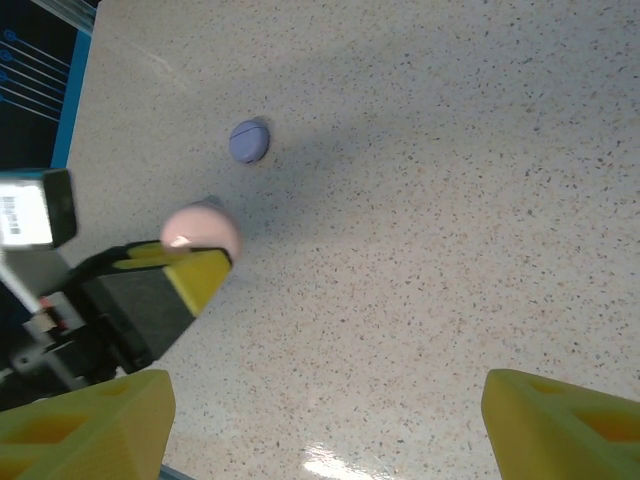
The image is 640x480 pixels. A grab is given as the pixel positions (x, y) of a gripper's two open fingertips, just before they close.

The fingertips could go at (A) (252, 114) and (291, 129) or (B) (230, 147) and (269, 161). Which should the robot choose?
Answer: B

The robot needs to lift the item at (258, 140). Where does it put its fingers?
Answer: [[238, 171], [268, 116]]

